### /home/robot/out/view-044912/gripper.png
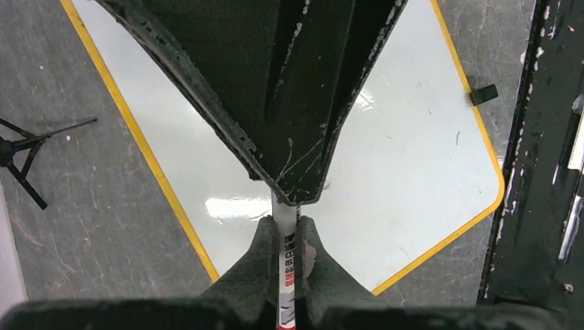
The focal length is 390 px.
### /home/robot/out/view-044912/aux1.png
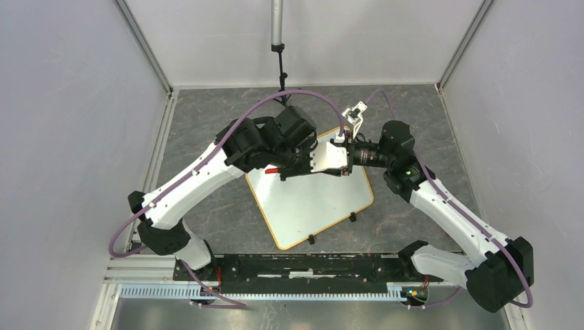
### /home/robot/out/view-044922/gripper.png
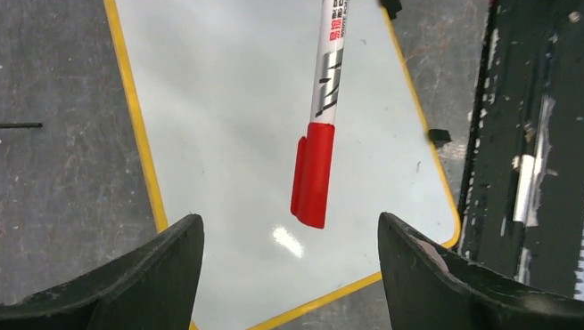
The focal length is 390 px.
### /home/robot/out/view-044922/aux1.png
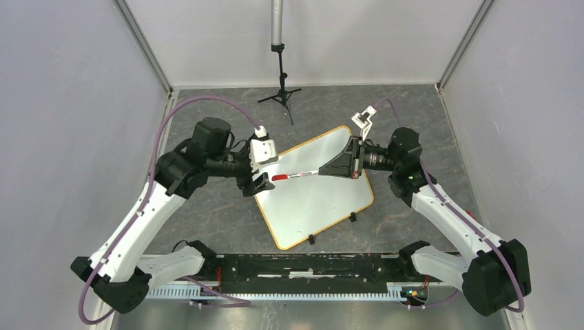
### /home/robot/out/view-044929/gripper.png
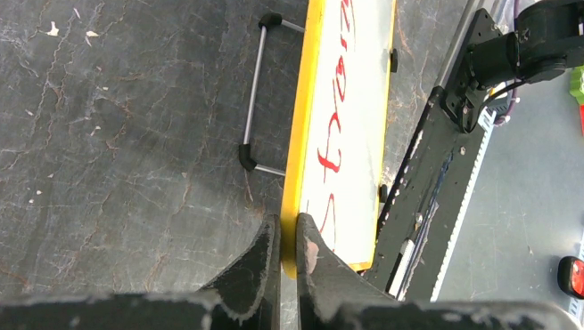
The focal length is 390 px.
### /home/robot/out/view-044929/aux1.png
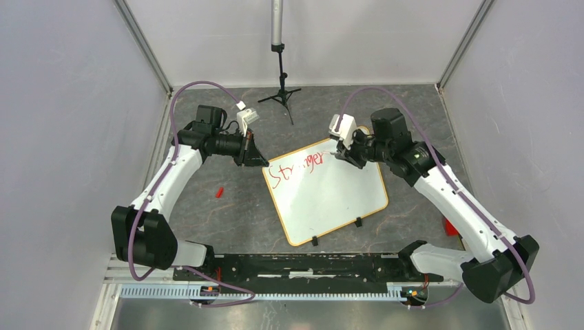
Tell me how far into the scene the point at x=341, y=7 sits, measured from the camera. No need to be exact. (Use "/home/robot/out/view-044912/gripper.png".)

9 centimetres

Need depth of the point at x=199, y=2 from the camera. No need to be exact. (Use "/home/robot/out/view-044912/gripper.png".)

8 centimetres

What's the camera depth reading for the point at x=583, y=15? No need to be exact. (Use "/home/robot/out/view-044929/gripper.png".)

43 centimetres

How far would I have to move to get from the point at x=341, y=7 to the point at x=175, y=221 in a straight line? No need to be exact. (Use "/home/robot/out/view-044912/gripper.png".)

48 centimetres

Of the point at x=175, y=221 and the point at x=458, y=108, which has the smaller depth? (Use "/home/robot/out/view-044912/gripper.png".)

the point at x=458, y=108

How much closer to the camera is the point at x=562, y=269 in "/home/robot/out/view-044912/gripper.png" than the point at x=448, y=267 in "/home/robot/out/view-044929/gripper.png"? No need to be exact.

10 centimetres

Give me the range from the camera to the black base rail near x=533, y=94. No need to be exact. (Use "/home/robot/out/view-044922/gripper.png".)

40 centimetres

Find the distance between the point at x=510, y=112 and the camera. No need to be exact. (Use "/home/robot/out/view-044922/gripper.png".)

41 centimetres

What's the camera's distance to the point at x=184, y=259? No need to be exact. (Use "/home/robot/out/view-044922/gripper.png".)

12 centimetres

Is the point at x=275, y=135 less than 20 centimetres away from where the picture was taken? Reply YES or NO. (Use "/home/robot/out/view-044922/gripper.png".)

NO

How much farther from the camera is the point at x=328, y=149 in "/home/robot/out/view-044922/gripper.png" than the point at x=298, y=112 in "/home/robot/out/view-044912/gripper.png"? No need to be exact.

5 centimetres

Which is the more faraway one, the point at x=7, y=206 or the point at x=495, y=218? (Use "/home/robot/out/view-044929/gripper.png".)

the point at x=495, y=218

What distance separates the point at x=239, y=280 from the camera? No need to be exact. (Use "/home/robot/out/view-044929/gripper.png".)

8 centimetres

